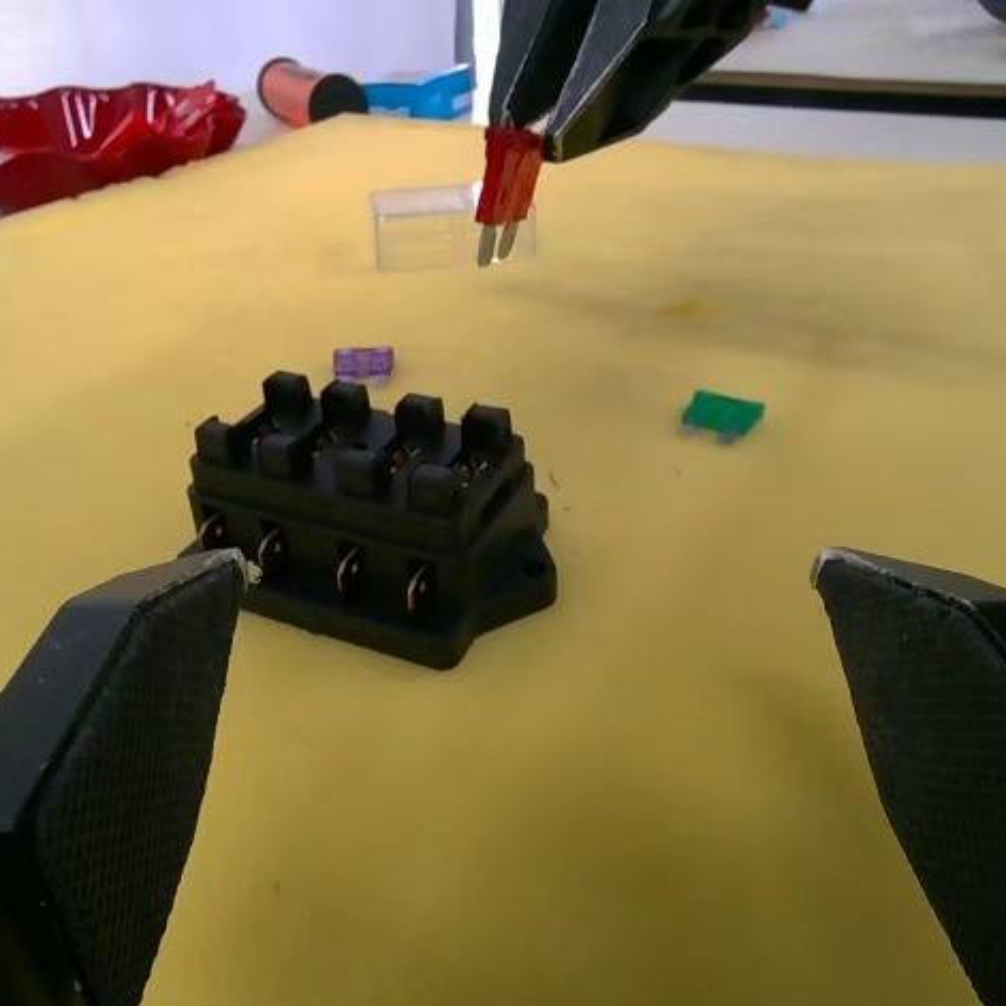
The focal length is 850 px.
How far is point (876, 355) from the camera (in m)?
0.256
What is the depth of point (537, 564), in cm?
16.9
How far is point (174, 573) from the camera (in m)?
0.088
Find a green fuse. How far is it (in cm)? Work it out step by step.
Pixel: (720, 417)
Edge pixels: (684, 410), (755, 424)
Size in pixels = √((755 - 684)² + (424 - 410)²) = 72 px
Actual size ≈ 1.9 cm
Distance = focal length × actual size / size in pixels = 850 × 1.9 / 72 = 22.4 cm
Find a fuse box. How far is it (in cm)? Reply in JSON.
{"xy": [370, 517], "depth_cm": 15.9}
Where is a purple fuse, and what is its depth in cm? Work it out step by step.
Pixel: (364, 364)
Edge pixels: (334, 364), (394, 364)
Size in pixels = 394 - 334 = 60 px
Actual size ≈ 1.9 cm
Distance = focal length × actual size / size in pixels = 850 × 1.9 / 60 = 26.9 cm
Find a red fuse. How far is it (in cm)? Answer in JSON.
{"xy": [505, 189], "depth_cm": 12.9}
